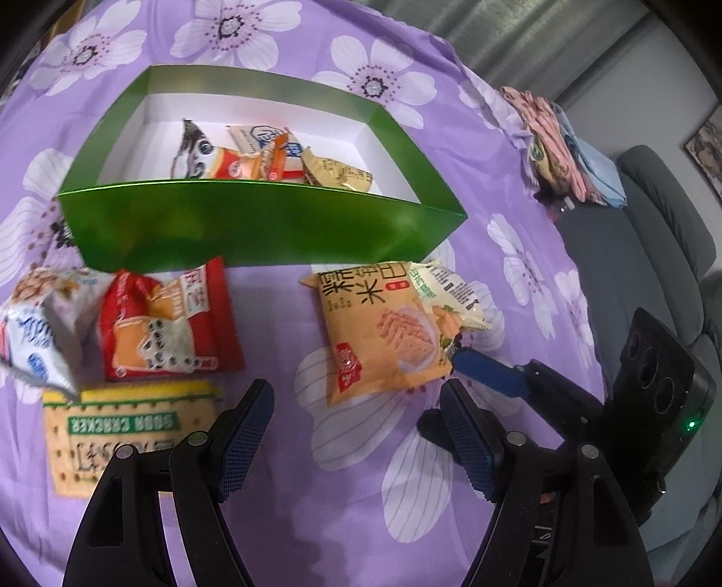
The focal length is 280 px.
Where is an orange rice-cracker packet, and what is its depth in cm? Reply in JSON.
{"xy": [384, 339], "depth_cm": 15.6}
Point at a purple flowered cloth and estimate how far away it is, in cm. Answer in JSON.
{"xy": [347, 498], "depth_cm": 12.7}
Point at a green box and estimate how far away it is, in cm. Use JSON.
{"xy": [134, 219], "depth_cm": 9.5}
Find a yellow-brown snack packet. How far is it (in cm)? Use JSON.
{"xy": [324, 172], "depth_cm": 17.6}
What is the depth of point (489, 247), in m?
0.358
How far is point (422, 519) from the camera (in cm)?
13.6
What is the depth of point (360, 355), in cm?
14.8
